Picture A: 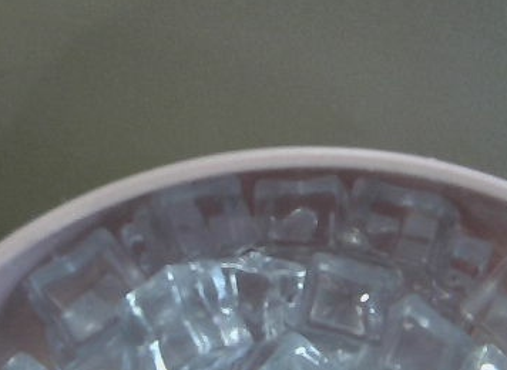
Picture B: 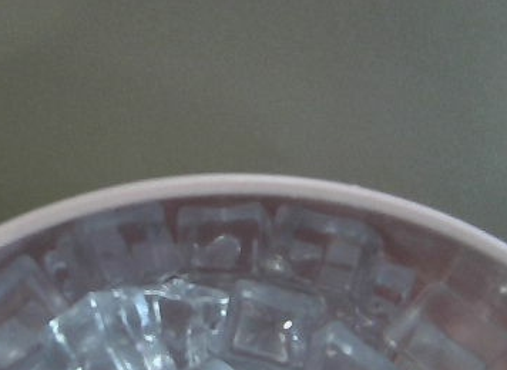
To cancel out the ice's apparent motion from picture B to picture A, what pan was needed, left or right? Right
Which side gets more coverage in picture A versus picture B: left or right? Left
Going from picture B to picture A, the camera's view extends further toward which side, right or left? Left
